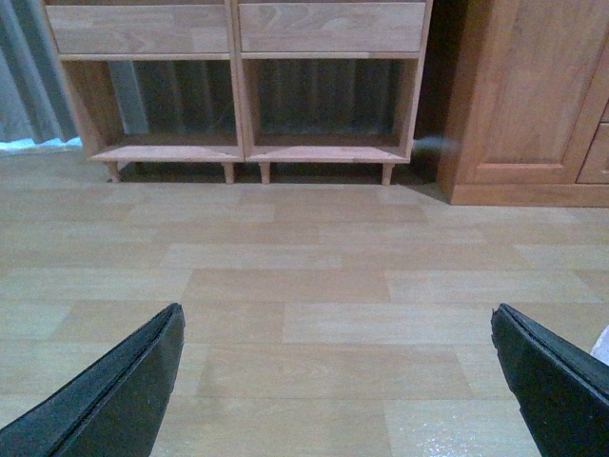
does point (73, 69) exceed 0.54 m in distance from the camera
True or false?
true
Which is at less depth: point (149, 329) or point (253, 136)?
point (149, 329)
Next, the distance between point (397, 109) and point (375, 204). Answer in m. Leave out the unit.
0.4
